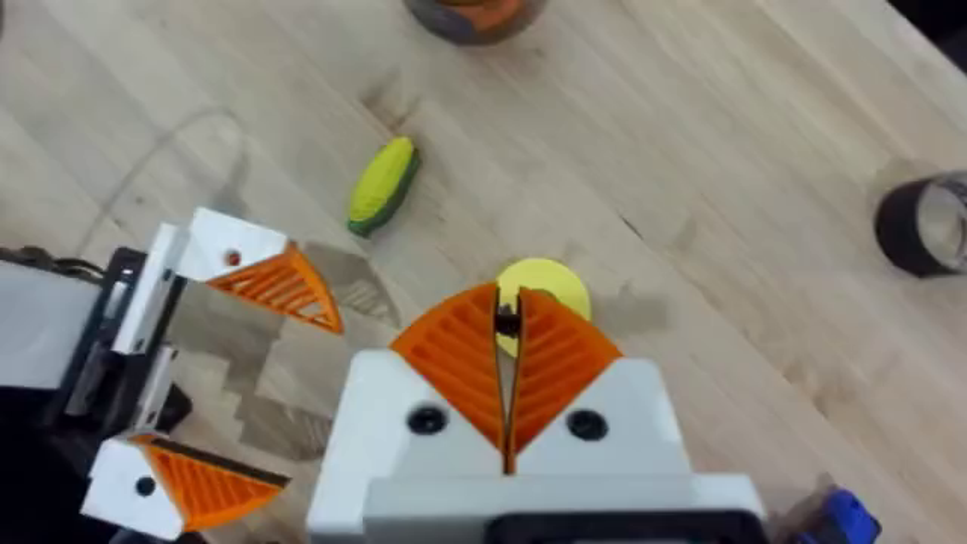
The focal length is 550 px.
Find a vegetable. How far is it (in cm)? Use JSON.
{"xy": [383, 185], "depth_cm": 45.3}
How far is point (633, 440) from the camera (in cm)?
12.3
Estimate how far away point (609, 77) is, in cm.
49.3
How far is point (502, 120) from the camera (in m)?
0.49
